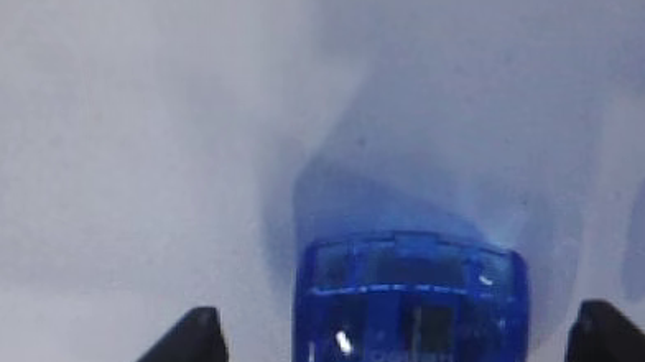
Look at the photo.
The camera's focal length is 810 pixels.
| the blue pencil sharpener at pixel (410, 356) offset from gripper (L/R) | right: 3 millimeters |
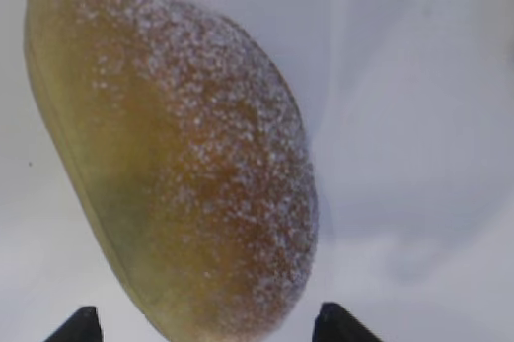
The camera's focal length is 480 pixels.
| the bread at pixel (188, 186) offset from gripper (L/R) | left: 3 millimeters |
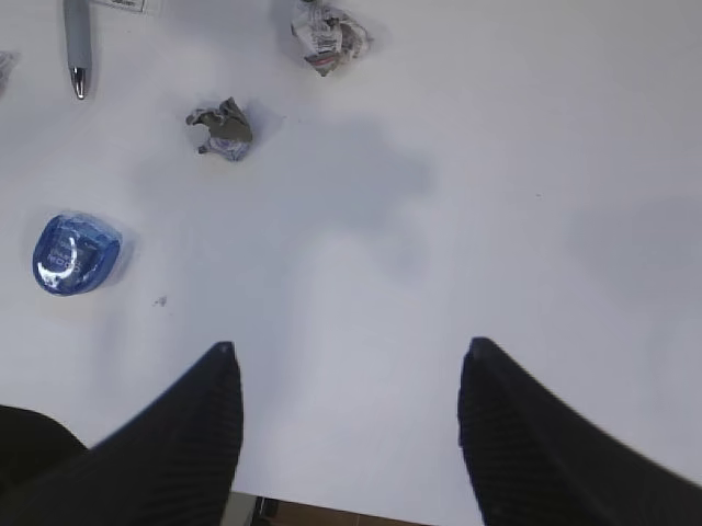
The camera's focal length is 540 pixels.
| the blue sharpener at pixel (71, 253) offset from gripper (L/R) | left: 143 millimeters |
